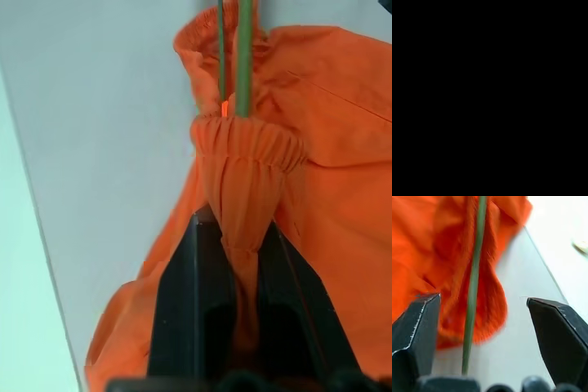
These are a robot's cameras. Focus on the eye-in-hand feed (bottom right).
Prompt: Tell me how far into the scene the orange shorts seen at (392, 241) sits, measured from the camera. Give it in centimeters.
Response: 22 cm.

Prompt: For this image, is the spot at (393, 236) less than 31 cm away from the camera? Reply YES or NO.
Response: YES.

Prompt: Distance of the spot at (409, 336) from the lens (centimeters)?
Response: 6 cm.

Prompt: Is the gap between the camera and the spot at (563, 332) smaller than 10 cm? Reply YES or NO.
Response: YES.

Prompt: Of the spot at (521, 229) and the spot at (582, 323), which is a longer way from the camera?
Response: The spot at (521, 229).

Prompt: How far is the spot at (571, 320) from me, looking through this camera (centimeters)?
Response: 7 cm.

